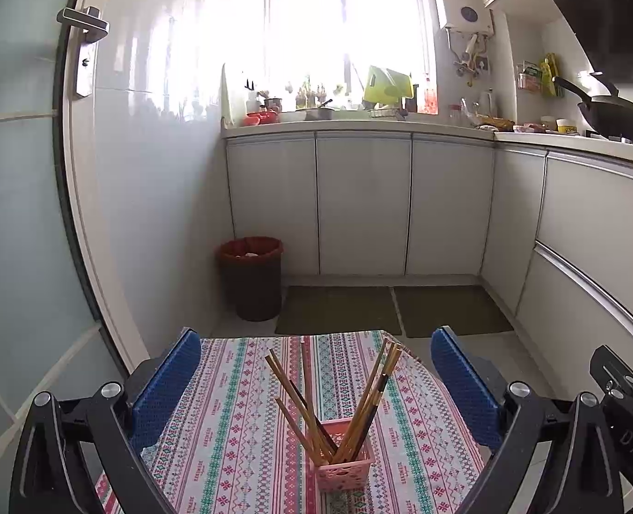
the spot at (440, 56) vs the spot at (267, 435) farther	the spot at (440, 56)
range to the spot at (496, 52)	43.5 inches
line length the spot at (440, 56) to the spot at (496, 52)	14.6 inches
closer one (the spot at (361, 159), the spot at (184, 93))	the spot at (184, 93)
3D dist the spot at (184, 93) to the spot at (361, 159)	28.6 inches
